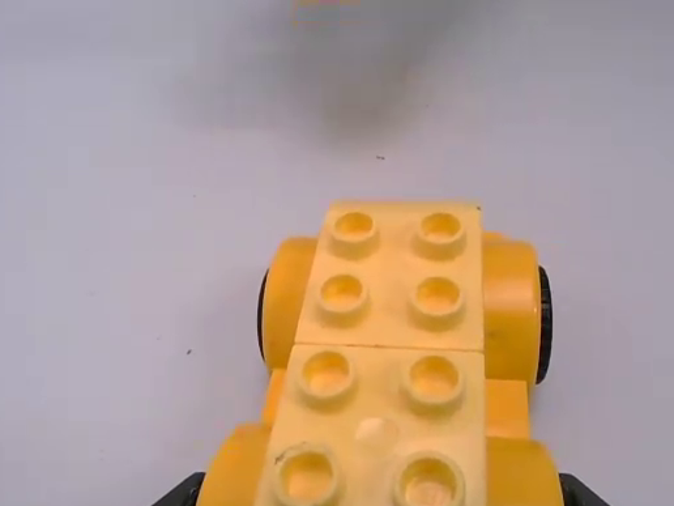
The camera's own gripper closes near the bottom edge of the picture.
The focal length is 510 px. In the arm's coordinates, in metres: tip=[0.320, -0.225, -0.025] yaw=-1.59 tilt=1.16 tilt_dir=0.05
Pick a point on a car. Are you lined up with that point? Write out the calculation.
Car: at (380, 433)
Spot straight below the gripper: (374, 503)
Gap right in the image ≈ 0.006 m
Gap up in the image ≈ 0.001 m
Image right, in the arm's axes = (cos(yaw), sin(yaw)) = (cos(-1.59), sin(-1.59)) = (-0.019, -1.000)
Image up, in the arm's axes = (-sin(yaw), cos(yaw)) = (1.000, -0.019)
Move = gap right × image right + gap up × image up = 0.006 × (-0.019, -1.000) + 0.001 × (1.000, -0.019) = (0.001, -0.006) m
Target = tip + move = (0.320, -0.225) + (0.001, -0.006) = (0.321, -0.231) m
Distance to move = √(0.001² + (-0.006)²) = 0.006 m
Lined up (within 0.02 m)? 0.006 < 0.02, so yes
